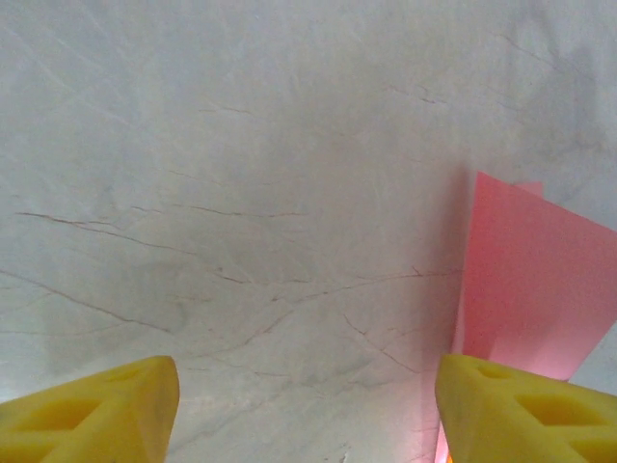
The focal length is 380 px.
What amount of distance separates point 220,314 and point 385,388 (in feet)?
0.31

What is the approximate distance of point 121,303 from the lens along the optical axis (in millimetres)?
116

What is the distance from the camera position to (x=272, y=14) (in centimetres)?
12.8

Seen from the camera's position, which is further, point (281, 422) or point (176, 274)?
point (281, 422)

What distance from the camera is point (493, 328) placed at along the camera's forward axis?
20.0 centimetres

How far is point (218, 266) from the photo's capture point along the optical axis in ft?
0.43

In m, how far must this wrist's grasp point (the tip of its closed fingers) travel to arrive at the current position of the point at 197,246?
0.06

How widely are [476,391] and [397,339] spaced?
10.8cm

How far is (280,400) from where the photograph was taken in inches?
5.92

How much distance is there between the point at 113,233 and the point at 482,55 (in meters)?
0.18

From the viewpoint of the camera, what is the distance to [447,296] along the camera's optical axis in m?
0.19

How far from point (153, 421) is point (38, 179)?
0.233ft

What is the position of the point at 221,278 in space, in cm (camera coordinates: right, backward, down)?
(-2.8, -13.1, 1.6)

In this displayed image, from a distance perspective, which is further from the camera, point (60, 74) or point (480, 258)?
point (480, 258)

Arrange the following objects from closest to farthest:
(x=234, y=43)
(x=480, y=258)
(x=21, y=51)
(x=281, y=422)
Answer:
(x=21, y=51), (x=234, y=43), (x=281, y=422), (x=480, y=258)

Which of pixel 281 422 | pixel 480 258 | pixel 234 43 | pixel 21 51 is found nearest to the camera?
pixel 21 51

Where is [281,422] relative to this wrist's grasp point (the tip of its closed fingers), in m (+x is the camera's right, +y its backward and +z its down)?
(-0.009, -0.060, 0.041)

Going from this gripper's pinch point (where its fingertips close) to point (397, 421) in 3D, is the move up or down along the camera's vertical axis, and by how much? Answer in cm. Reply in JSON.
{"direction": "down", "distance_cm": 5.9}

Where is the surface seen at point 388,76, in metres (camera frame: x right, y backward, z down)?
(0.036, -0.157, -0.065)

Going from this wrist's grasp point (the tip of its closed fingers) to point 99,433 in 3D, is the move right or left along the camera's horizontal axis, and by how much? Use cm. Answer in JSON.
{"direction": "left", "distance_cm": 3.3}

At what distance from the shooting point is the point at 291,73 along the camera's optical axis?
0.14 metres

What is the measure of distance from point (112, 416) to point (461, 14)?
201 mm

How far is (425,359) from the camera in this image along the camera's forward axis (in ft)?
0.63

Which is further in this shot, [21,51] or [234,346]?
[234,346]

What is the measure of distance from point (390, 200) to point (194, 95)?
0.300ft

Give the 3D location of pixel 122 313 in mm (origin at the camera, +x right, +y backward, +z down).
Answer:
(-56, -117, 25)

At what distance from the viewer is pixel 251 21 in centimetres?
12.5
